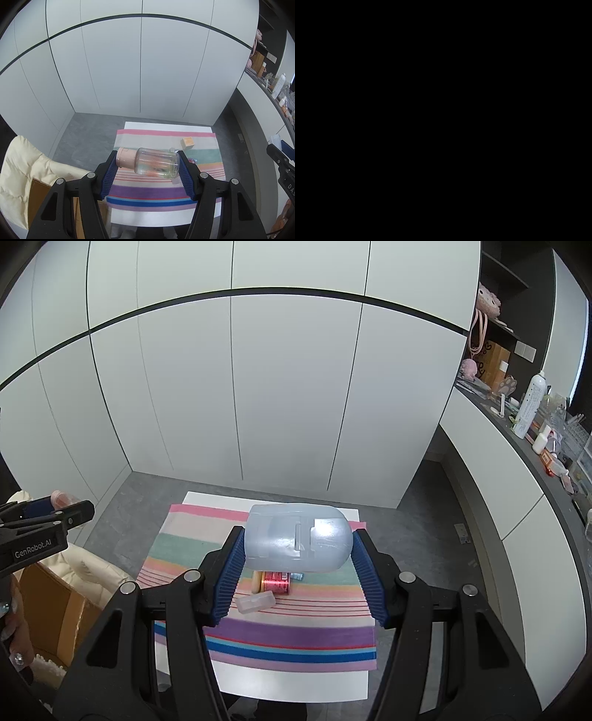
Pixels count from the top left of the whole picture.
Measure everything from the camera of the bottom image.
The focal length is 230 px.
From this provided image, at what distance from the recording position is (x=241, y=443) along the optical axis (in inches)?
42.69

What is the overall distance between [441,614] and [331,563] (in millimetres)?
65

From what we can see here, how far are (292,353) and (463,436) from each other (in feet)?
2.323

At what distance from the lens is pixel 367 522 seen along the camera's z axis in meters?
1.193

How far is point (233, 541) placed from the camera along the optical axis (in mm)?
100

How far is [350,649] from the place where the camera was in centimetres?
38.1

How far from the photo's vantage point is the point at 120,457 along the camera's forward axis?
1.200 meters

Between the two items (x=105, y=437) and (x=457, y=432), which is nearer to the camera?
(x=457, y=432)

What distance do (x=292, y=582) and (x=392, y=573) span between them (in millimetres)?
482

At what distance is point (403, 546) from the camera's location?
108.0 cm

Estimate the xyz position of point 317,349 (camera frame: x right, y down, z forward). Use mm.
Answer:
(74, -455, 744)

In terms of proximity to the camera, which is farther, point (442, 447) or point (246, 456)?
point (442, 447)

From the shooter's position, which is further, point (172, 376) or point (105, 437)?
point (105, 437)

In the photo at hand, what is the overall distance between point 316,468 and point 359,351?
60.6cm

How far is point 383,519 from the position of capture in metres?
1.214

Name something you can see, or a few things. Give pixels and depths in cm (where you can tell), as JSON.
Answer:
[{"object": "red can", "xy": [276, 583], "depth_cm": 44.8}, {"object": "pale blue translucent plastic case", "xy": [298, 542], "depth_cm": 11.5}, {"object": "small clear box", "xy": [256, 603]}, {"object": "striped cloth", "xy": [289, 636], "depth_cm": 40.3}, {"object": "cardboard box", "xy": [56, 614]}]

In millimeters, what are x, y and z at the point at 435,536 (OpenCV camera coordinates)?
(807, 363, 1129)

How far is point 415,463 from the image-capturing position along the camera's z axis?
103.0 centimetres
